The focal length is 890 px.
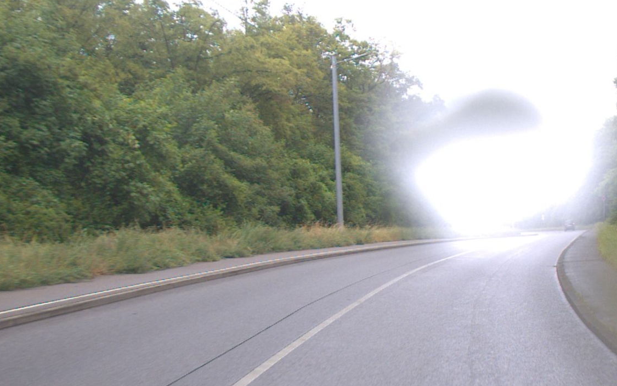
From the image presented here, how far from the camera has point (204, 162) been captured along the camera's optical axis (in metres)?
33.2

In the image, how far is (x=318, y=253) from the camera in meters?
30.5

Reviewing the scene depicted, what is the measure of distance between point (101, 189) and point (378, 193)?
3707 cm

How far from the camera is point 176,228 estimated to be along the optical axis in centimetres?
2951

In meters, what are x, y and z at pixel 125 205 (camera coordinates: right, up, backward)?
(-5.39, -0.35, -27.01)

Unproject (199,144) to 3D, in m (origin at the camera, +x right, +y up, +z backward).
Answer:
(-3.97, 1.71, -33.17)

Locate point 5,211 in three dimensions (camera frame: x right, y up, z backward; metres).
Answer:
(-7.34, -0.44, -22.49)

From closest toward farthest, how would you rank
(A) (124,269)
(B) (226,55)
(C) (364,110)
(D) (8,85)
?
(A) (124,269), (D) (8,85), (B) (226,55), (C) (364,110)

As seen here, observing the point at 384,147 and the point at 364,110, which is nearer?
the point at 384,147

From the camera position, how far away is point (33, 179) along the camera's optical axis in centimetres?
2453

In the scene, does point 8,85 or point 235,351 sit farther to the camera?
point 8,85

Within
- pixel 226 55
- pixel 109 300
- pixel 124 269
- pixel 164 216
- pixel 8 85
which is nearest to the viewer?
pixel 109 300

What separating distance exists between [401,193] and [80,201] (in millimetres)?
42955

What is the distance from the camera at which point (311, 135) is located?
5500 cm

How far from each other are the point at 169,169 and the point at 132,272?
657cm

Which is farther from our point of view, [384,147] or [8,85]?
[384,147]

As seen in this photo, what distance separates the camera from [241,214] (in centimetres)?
3422

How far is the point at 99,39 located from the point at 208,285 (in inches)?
1254

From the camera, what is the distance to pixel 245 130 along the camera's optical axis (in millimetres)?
38756

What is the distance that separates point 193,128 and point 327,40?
3808 cm

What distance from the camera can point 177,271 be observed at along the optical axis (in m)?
22.0

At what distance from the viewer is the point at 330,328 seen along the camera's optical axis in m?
11.9

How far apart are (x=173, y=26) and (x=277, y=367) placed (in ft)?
149
